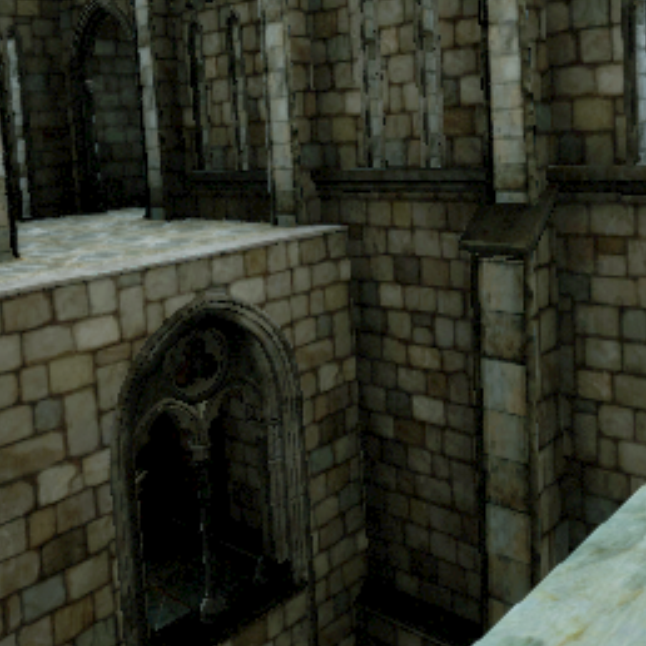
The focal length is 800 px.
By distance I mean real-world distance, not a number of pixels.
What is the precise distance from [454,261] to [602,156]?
7.74 feet

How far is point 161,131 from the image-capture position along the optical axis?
42.8 ft

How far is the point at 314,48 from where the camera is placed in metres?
10.9

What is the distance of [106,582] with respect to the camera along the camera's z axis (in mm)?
9135

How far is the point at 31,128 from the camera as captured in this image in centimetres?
1488

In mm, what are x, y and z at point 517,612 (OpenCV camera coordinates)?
(505, 718, 2179)

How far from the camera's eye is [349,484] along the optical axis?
11.8m

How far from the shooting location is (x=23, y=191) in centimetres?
1521

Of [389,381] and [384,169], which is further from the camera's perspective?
[389,381]

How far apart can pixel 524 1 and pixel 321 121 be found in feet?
12.3

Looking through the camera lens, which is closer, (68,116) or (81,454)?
(81,454)

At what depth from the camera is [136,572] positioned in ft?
30.9

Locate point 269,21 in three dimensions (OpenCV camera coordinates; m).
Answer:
(-0.76, -4.28, 10.80)

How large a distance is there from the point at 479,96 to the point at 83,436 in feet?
18.9

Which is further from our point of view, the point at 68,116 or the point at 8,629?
the point at 68,116

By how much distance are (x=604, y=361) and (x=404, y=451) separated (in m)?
3.40

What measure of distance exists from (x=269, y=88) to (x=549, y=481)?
634 centimetres

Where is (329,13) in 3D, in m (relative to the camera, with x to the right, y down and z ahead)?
(0.09, -4.29, 10.53)

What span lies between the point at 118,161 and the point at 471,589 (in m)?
10.5

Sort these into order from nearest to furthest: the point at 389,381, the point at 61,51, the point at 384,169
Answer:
the point at 384,169
the point at 389,381
the point at 61,51

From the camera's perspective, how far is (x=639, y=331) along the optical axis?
847 centimetres

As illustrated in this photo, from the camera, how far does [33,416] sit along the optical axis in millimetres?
8256

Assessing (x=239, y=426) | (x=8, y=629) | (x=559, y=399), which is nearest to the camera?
(x=8, y=629)
